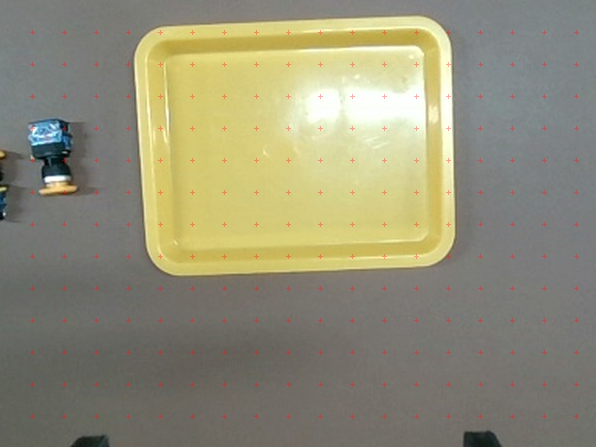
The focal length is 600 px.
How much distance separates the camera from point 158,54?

64.8 centimetres.

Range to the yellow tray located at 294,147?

66.3 centimetres.

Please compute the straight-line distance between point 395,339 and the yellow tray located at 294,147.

24.3 centimetres.

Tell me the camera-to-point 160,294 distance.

68.8 centimetres.

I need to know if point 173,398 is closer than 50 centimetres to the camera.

No.

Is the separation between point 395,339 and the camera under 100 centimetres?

Yes.

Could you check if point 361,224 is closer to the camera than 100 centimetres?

Yes.

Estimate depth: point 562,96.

63.7 centimetres.

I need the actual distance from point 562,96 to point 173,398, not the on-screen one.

55.2 centimetres.

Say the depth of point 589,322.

65.7 centimetres.

